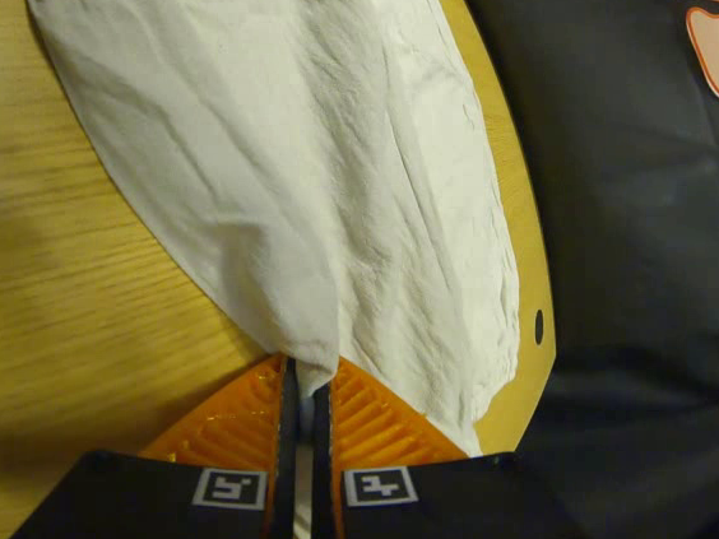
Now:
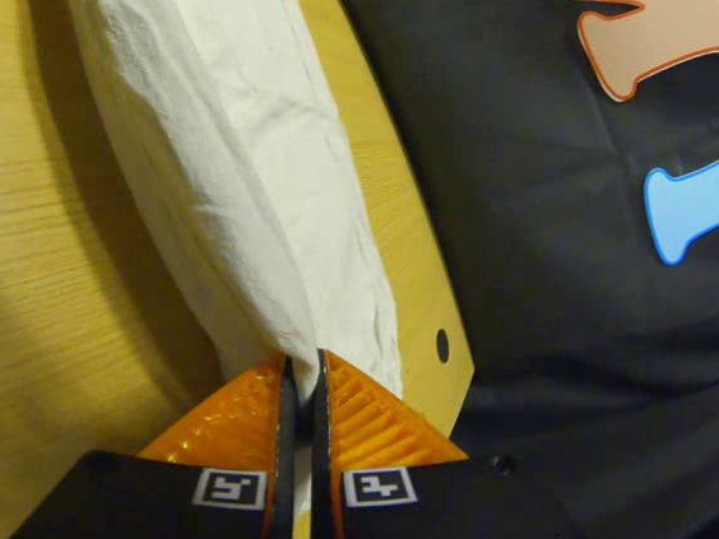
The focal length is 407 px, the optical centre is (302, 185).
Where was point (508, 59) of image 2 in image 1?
[619, 46]
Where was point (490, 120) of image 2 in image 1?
[600, 105]
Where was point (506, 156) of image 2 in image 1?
[614, 142]
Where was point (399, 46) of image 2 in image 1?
[516, 25]
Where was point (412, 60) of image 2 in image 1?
[528, 40]
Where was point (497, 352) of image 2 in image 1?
[579, 339]
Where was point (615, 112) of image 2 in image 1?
[717, 108]
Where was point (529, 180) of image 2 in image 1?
[633, 168]
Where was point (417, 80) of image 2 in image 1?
[532, 60]
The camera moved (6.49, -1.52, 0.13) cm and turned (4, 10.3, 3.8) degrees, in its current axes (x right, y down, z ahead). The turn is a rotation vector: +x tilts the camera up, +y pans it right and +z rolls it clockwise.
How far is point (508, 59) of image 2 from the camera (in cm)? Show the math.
Match in image 1: (619, 46)
Lens distortion: too large to triangulate
Depth ~ 55.2 cm
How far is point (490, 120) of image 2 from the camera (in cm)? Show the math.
Match in image 1: (600, 105)
Lens distortion: too large to triangulate
Depth ~ 59.6 cm
